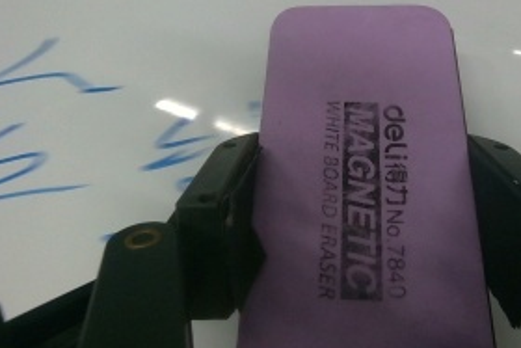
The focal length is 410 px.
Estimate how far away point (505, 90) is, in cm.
13.3
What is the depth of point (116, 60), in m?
0.144
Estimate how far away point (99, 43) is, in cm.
14.8
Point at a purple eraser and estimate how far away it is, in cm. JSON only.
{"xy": [367, 298], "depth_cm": 7.5}
